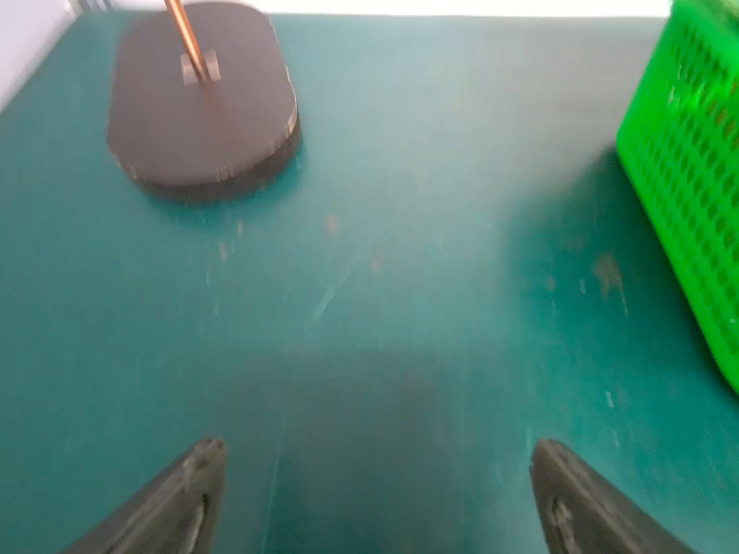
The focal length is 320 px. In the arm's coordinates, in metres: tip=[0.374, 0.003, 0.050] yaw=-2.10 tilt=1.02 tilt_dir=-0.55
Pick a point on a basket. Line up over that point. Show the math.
Basket: pixel (738, 208)
Spot straight below the gripper: (377, 466)
Gap right in the image ≈ 0.149 m
Gap up in the image ≈ 0.085 m
Image right, in the arm's axes = (cos(yaw), sin(yaw)) = (cos(-2.10), sin(-2.10)) = (-0.505, -0.863)
Image up, in the arm's axes = (-sin(yaw), cos(yaw)) = (0.863, -0.505)
Move = gap right × image right + gap up × image up = 0.149 × (-0.505, -0.863) + 0.085 × (0.863, -0.505) = (-0.002, -0.172) m
Target = tip + move = (0.374, 0.003) + (-0.002, -0.172) = (0.372, -0.169) m
Length of the move = √((-0.002)² + (-0.172)²) = 0.172 m
Already lined up (within 0.02 m)? 0.172 ≥ 0.02, so no
